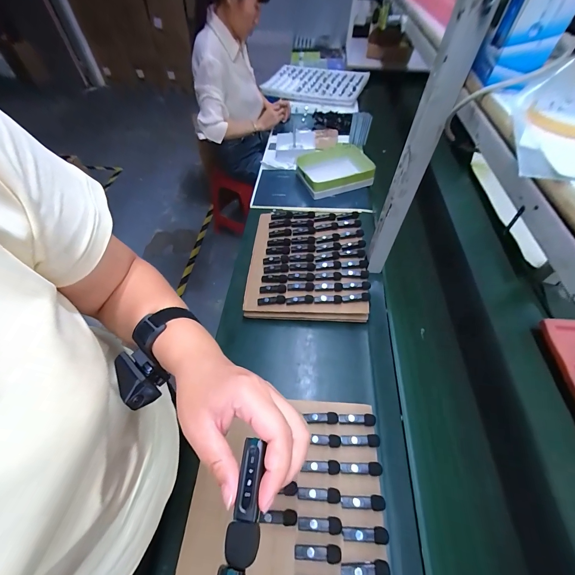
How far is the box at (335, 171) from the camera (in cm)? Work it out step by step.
Opposite edges: (301, 180), (372, 161)
Physical size across the line of sight: about 26.5 cm
Apparent size = sqrt((372 - 301)^2 + (180 - 161)^2) = 73 px
Focal length: about 280 px
Distance from the camera = focal length * physical size / apparent size = 280 * 26.5 / 73 = 101.6 cm
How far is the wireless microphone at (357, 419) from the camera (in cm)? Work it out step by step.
Opposite edges: (338, 419), (375, 419)
Physical size across the line of sight: about 6.7 cm
Apparent size = 375 - 338 = 37 px
Distance from the camera = focal length * physical size / apparent size = 280 * 6.7 / 37 = 50.7 cm
